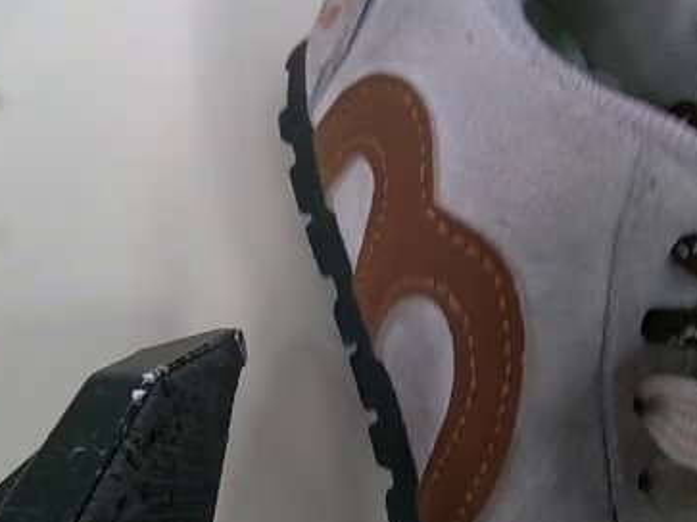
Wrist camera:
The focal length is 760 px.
Which one is farther, camera-wise: the surface at (250, 39) or the surface at (329, 474)?
My answer is the surface at (250, 39).
Estimate the camera's range to the surface at (661, 302). I need it in cm.
Approximately 8.6 cm.
Give me the range from the camera to the surface at (237, 331). I need it in cm.
Estimated at 11.5 cm.
what depth is the surface at (613, 394) at
I need it in cm.
Roughly 8.7 cm.
If I'm looking through this camera, how far away is the surface at (265, 446), in cm?
Close to 11.7 cm.
Is the surface at (114, 515) more distant from the camera than 10 cm?
No
Distance of the surface at (329, 474) relative to the surface at (613, 394), in cm?
That's roughly 5.0 cm.
Could you tell me how far apart the surface at (661, 302) and the surface at (114, 515) really are, in cm?
Around 6.2 cm.
